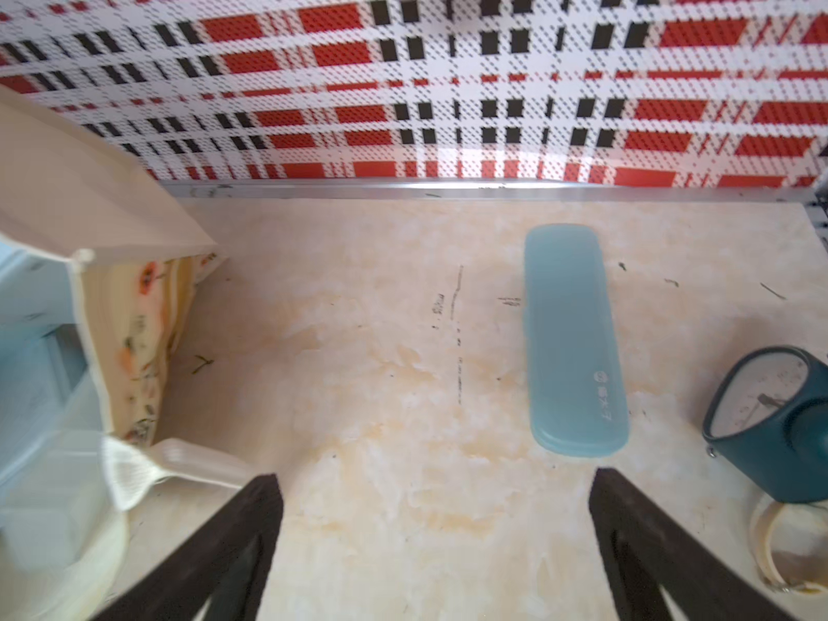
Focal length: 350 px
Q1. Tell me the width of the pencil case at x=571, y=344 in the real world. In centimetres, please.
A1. 7.7 cm

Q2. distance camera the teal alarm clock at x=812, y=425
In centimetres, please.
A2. 19.6 cm

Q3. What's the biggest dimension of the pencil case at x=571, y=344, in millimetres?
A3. 217 mm

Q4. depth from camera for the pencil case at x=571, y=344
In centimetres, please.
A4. 30.9 cm

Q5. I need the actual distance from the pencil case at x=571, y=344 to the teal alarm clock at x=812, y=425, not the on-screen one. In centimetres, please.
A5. 14.8 cm

